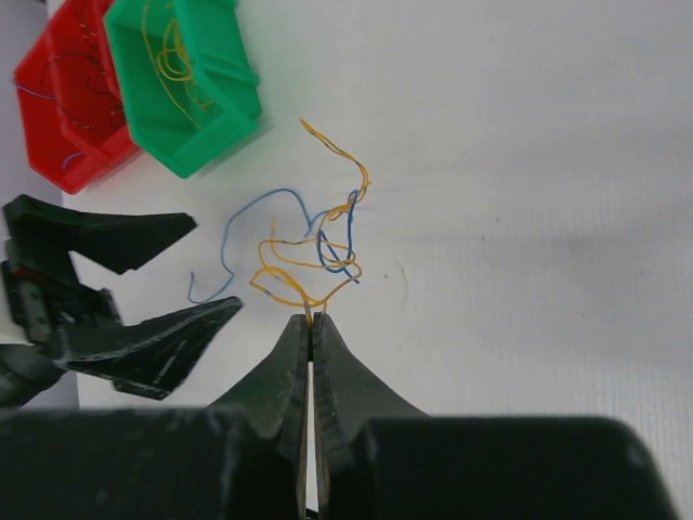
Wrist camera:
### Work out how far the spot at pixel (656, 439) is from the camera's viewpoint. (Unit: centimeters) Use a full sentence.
The z-distance from the camera to the spot at pixel (656, 439) is 29.5 cm.

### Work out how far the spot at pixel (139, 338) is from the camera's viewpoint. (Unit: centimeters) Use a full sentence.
The z-distance from the camera to the spot at pixel (139, 338) is 27.0 cm.

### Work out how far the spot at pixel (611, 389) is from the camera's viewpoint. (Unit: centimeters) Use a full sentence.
The z-distance from the camera to the spot at pixel (611, 389) is 30.6 cm.

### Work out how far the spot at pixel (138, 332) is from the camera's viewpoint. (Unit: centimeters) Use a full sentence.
The z-distance from the camera to the spot at pixel (138, 332) is 27.2 cm.

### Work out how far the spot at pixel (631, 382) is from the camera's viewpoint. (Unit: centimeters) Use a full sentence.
The z-distance from the camera to the spot at pixel (631, 382) is 30.0 cm.

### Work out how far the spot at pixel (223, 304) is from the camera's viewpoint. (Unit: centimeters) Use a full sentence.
The z-distance from the camera to the spot at pixel (223, 304) is 31.0 cm.

